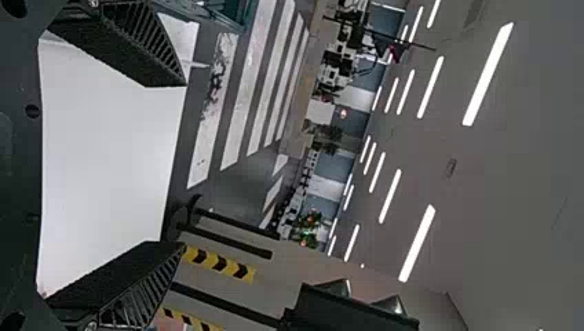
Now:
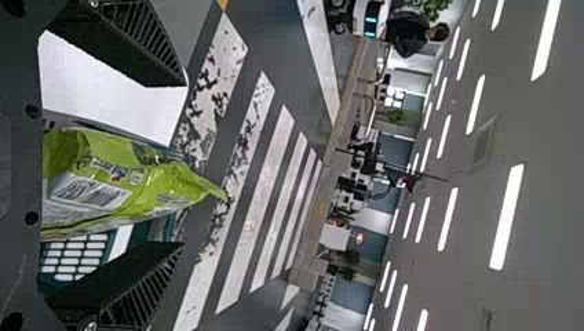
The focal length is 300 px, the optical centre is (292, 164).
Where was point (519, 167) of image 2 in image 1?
[509, 26]
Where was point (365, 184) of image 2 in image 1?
[351, 58]
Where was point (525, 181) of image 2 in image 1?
[511, 41]
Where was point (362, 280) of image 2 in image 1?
[344, 154]
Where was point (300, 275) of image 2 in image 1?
[289, 145]
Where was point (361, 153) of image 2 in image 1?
[349, 23]
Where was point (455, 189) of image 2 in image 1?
[440, 58]
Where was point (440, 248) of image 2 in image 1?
[419, 116]
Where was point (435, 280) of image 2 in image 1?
[411, 144]
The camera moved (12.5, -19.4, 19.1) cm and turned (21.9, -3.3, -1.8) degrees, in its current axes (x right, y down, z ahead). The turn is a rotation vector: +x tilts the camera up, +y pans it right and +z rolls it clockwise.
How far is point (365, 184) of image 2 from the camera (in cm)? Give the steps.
Same point in image 1: (351, 58)
Lens distortion: small
With the camera's turn undone = (351, 58) rotated by (-21.9, 3.3, 1.8) degrees = (367, 178)
Parallax in y = 178 - 184 = -6 px, too small to triangulate
Estimated depth ~ 969.9 cm
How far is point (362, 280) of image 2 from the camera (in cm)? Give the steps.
Same point in image 1: (344, 154)
Lens distortion: small
With the camera's turn undone = (344, 154) rotated by (-21.9, 3.3, 1.8) degrees = (365, 276)
Parallax in y = 276 - 280 = -4 px, too small to triangulate
Estimated depth ~ 1388.9 cm
